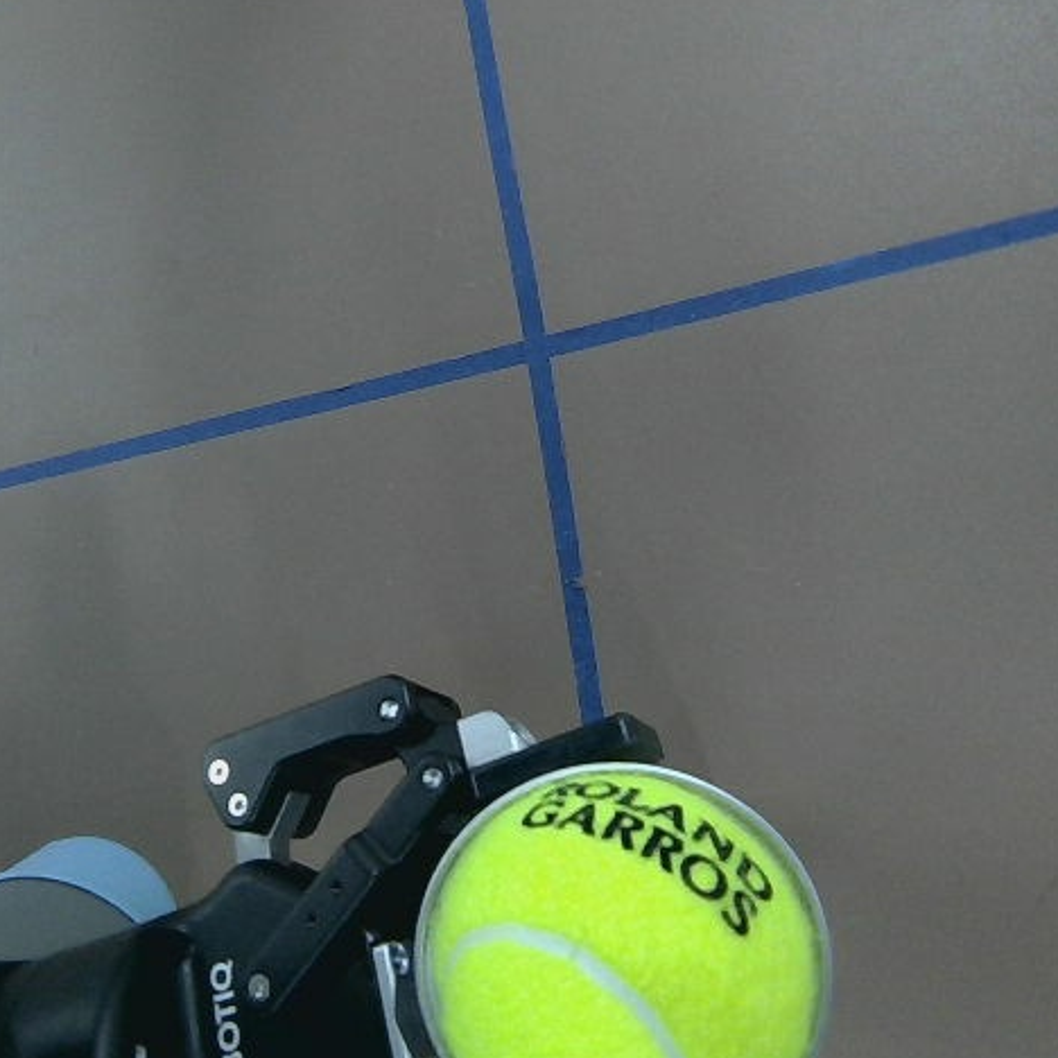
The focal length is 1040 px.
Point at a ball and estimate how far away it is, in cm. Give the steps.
Location: (618, 921)
Edges: (421, 918), (824, 918)
Size in pixels = 824 - 421 = 403 px
Real size ≈ 6.8 cm
Distance = focal length · real size / size in pixels = 1040 · 6.8 / 403 = 17.5 cm
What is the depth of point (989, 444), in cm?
38.9
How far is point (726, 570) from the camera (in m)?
0.42
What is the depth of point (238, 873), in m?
0.25
